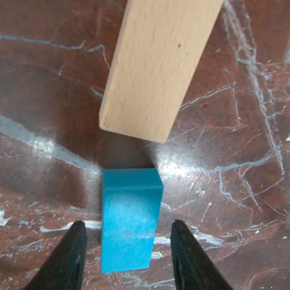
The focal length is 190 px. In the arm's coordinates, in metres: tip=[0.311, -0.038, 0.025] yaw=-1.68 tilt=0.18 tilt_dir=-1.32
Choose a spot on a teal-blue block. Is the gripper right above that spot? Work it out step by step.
Teal-blue block: pixel (130, 218)
Going straight down, the gripper lands at: (128, 227)
Offset right in the image ≈ 0.001 m
Offset up in the image ≈ 0.006 m
Image right, in the arm's axes = (cos(yaw), sin(yaw)) = (cos(-1.68), sin(-1.68)) = (-0.109, -0.994)
Image up, in the arm's axes = (-sin(yaw), cos(yaw)) = (0.994, -0.109)
Move = offset right × image right + offset up × image up = 0.001 × (-0.109, -0.994) + 0.006 × (0.994, -0.109) = (0.006, -0.002) m
Goal = tip + move = (0.311, -0.038) + (0.006, -0.002) = (0.317, -0.040) m
Length of the move = √(0.006² + (-0.002)²) = 0.006 m
Lined up (within 0.02 m)? 0.006 < 0.02, so yes
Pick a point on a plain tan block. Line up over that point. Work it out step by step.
Plain tan block: pixel (163, 47)
Going straight down, the gripper lands at: (128, 227)
Offset right in the image ≈ 0.013 m
Offset up in the image ≈ 0.081 m
Image right, in the arm's axes = (cos(yaw), sin(yaw)) = (cos(-1.68), sin(-1.68)) = (-0.109, -0.994)
Image up, in the arm's axes = (-sin(yaw), cos(yaw)) = (0.994, -0.109)
Move = offset right × image right + offset up × image up = 0.013 × (-0.109, -0.994) + 0.081 × (0.994, -0.109) = (0.079, -0.022) m
Goal = tip + move = (0.311, -0.038) + (0.079, -0.022) = (0.390, -0.060) m
Length of the move = √(0.079² + (-0.022)²) = 0.082 m
Lined up already (within 0.02 m)? 0.082 ≥ 0.02, so no
